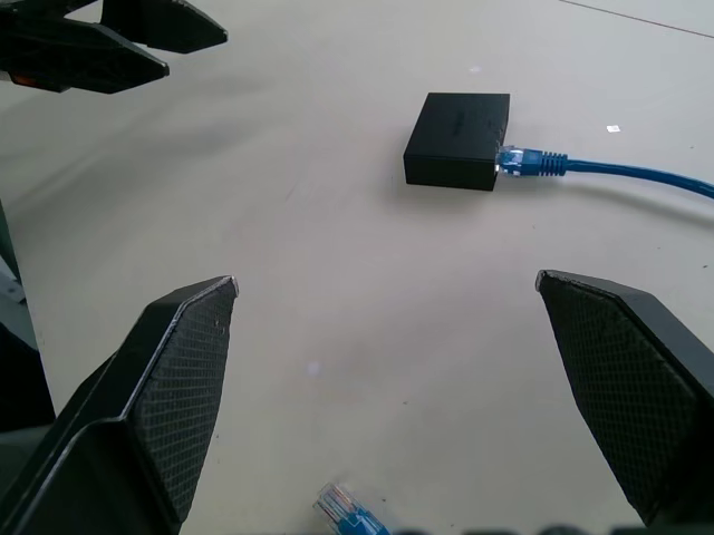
What's the range from the camera to pixel column 446, row 516?
(a) 6.4 centimetres
(b) 12.4 centimetres
b

Depth check: which is nearer the camera, pixel column 304, row 476 or pixel column 638, row 357?
(a) pixel column 638, row 357
(b) pixel column 304, row 476
a

Roughly how far is pixel column 240, row 139 from pixel column 638, row 357 in the actual scene?
(a) 17.0 centimetres
(b) 26.2 centimetres
b

Which is nearer to the camera, would you say: pixel column 343, row 389 or pixel column 239, row 246?
(a) pixel column 343, row 389
(b) pixel column 239, row 246
a

Tell me how far it is between pixel column 343, row 389 and pixel column 212, row 284.
(a) 8.7 centimetres
(b) 15.4 centimetres
(c) 27.4 centimetres
a

What's the camera depth reading for pixel column 212, row 284?
(a) 32.4 centimetres
(b) 17.0 centimetres
(c) 8.9 centimetres
c

